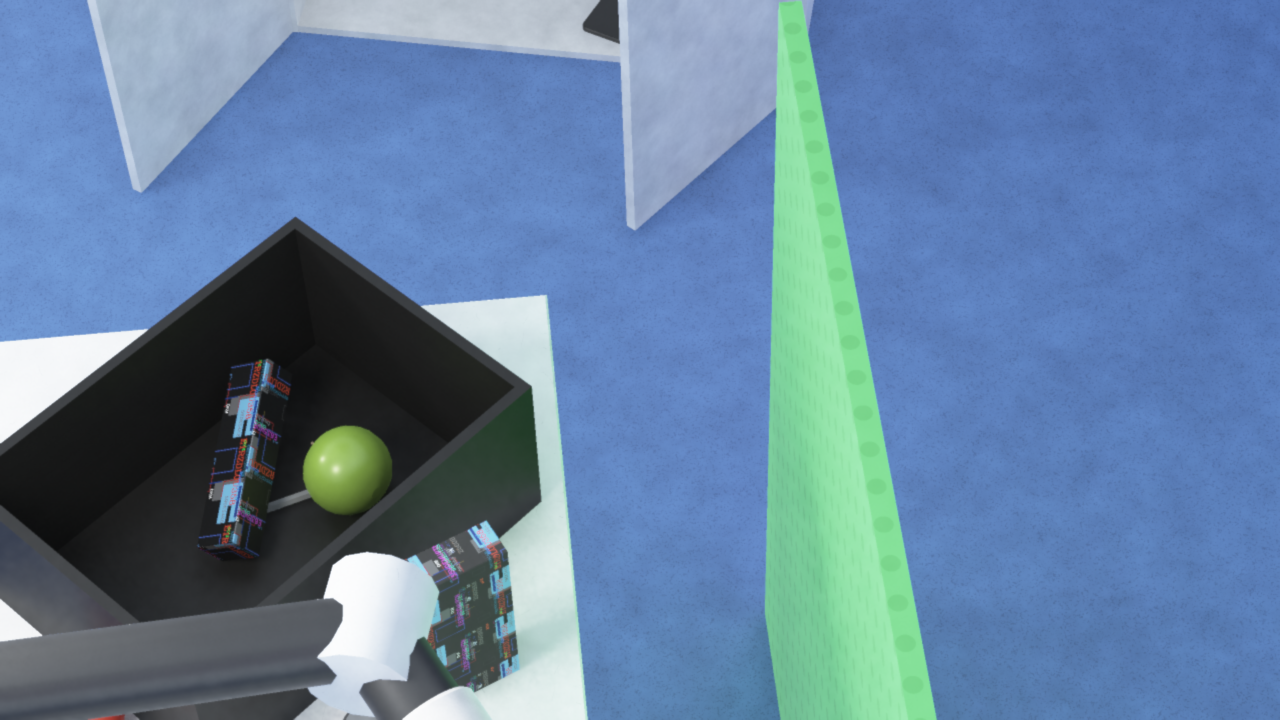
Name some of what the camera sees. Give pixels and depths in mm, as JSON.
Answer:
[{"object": "box", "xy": [472, 607], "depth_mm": 2323}]

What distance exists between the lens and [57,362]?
266.3cm

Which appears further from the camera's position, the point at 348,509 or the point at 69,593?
the point at 348,509

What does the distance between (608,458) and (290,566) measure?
87.8 centimetres

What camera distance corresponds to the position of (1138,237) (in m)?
3.536

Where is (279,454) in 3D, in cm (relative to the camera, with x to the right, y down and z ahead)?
(-33.5, 8.8, 258.4)

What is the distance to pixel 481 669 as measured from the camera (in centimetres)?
239.9

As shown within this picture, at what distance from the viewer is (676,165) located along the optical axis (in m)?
3.554

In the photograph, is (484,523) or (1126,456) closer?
(484,523)

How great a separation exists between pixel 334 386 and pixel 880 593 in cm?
74.1

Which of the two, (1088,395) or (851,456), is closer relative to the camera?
(851,456)

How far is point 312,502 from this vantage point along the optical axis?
2549 millimetres

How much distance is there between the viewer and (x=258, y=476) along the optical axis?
8.205ft

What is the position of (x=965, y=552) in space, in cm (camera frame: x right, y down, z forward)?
(37.9, 22.4, 323.7)

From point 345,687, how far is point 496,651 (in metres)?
0.462

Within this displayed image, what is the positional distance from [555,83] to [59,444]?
142.5cm

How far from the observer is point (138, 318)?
11.445 ft

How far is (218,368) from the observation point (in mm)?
2562
